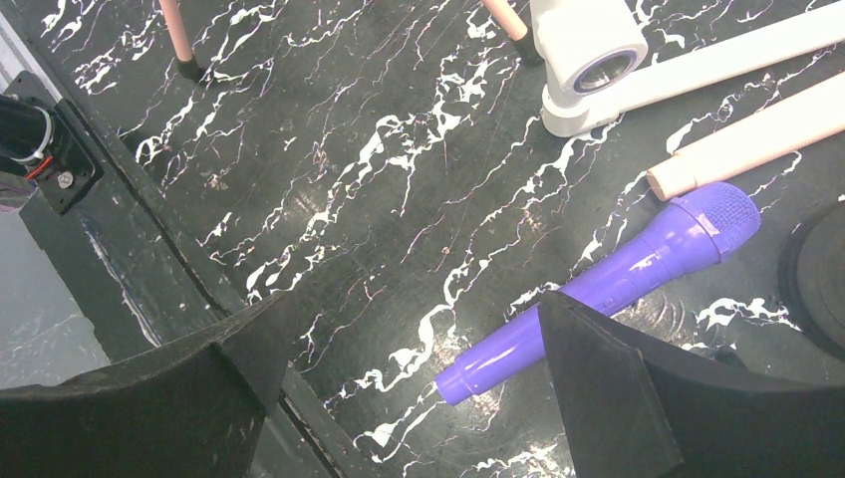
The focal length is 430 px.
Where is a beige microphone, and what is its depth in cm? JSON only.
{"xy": [756, 144], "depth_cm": 27.4}
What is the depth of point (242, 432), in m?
0.104
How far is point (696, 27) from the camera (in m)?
0.319
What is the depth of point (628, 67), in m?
0.192
